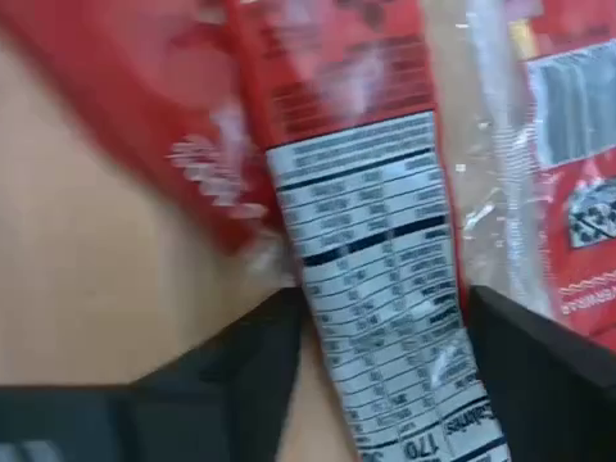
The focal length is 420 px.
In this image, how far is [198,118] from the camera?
0.279ft

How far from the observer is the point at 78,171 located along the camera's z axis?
8.3 centimetres

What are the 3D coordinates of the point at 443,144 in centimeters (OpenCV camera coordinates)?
(3.2, -2.0, 9.4)

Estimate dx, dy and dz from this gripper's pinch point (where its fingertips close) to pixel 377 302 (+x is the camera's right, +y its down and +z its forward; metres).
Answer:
(-0.006, -0.004, -0.019)

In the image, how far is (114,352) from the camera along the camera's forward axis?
8.7 centimetres

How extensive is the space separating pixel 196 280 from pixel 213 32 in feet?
0.16

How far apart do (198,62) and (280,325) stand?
0.06 meters

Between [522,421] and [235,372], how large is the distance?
0.06 meters

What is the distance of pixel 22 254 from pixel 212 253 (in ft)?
0.11

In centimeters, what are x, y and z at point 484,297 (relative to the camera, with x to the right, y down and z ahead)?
(4.1, 1.5, 9.3)

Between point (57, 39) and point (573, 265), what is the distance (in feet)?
0.42

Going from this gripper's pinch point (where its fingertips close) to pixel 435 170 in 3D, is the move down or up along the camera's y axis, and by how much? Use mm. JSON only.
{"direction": "up", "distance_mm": 32}

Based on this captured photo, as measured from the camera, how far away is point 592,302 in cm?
10.6

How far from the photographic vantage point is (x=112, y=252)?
8.4cm

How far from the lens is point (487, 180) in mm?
97

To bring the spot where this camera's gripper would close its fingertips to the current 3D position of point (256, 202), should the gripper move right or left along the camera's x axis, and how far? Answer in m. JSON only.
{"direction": "left", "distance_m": 0.032}

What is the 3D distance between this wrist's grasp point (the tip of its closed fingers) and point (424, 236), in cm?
2.7

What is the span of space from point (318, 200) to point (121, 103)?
0.04 meters

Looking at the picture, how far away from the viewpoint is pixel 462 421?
0.10m

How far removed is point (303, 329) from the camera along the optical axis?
9.5 cm

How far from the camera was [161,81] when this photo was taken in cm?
8.4

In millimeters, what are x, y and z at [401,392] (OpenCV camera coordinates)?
(21, 37, 92)
